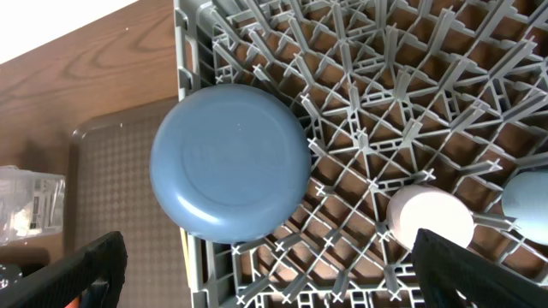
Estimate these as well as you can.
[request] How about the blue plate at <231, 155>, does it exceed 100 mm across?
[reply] yes
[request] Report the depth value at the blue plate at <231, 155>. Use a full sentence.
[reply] The blue plate at <231, 155> sits 306 mm from the camera.
